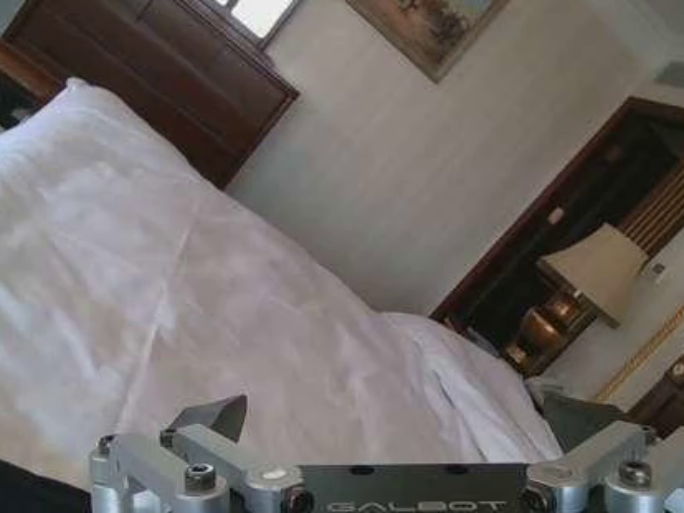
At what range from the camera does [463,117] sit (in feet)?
12.022

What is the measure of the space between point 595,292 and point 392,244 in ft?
4.935

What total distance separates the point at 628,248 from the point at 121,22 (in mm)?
2331

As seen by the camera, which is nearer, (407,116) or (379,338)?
(379,338)

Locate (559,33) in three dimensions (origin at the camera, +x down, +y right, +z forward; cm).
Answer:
(-123.6, 120.5, 357.2)

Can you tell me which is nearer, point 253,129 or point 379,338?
point 379,338

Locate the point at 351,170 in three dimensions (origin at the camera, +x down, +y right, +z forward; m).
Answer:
(-0.483, 0.055, 3.683)

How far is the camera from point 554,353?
9.284 feet

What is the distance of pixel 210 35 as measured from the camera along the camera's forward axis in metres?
2.910

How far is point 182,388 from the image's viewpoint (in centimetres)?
76.7

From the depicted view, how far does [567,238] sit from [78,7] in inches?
110.12

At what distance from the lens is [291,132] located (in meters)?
3.565

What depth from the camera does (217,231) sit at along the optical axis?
1.326 m

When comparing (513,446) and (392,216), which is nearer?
(513,446)

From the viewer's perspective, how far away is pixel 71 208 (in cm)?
97.6

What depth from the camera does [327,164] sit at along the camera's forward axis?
365.0 centimetres

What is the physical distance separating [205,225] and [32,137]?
34.3cm
